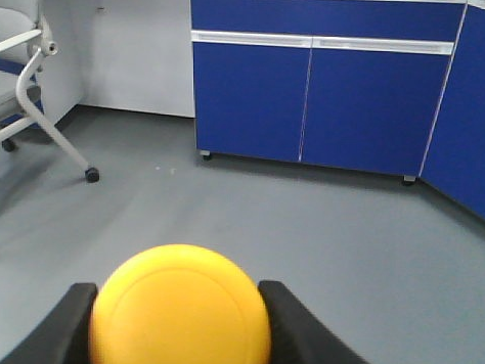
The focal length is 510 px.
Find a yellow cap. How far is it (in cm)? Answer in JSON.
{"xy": [180, 343], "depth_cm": 9.9}
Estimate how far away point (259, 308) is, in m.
0.10
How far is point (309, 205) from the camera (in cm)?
175.7
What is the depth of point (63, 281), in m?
1.53
